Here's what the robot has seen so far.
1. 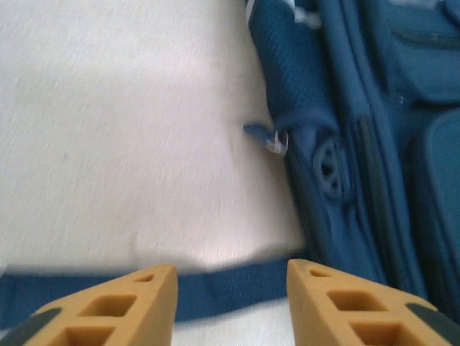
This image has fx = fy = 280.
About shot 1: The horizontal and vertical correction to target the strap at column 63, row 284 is 7.5 centimeters to the left and 2.9 centimeters down.
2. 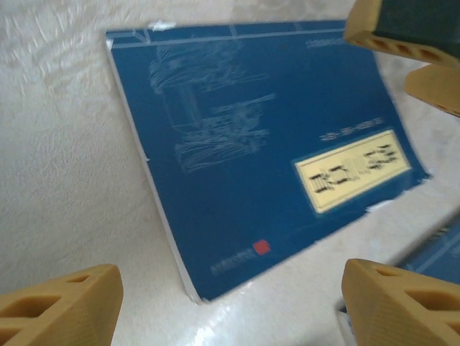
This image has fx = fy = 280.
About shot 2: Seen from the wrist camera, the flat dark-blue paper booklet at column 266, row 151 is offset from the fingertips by 2.0 centimeters to the right.
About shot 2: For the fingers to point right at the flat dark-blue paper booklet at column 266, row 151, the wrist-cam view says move up.
